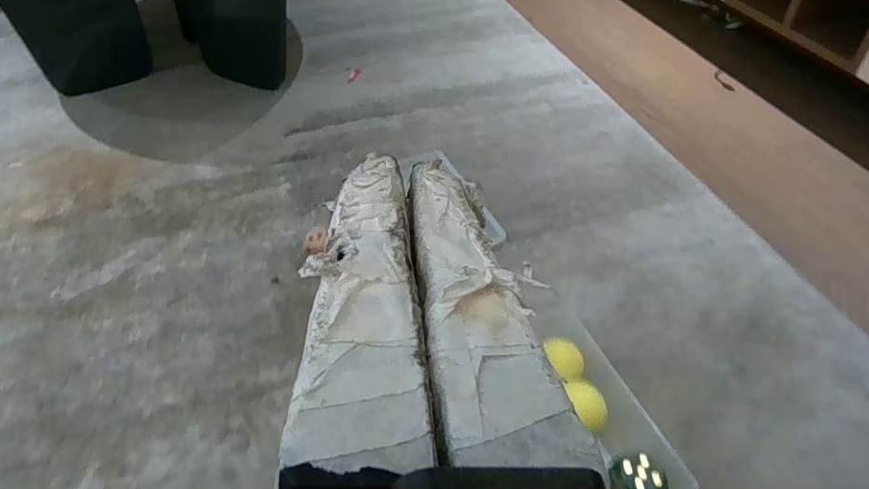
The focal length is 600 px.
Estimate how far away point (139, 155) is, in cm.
128.0
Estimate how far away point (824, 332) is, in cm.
86.5
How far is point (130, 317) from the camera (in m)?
0.956
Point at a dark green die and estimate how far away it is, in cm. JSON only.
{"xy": [639, 480], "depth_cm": 67.4}
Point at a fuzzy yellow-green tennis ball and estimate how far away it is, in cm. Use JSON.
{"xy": [572, 358], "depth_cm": 78.5}
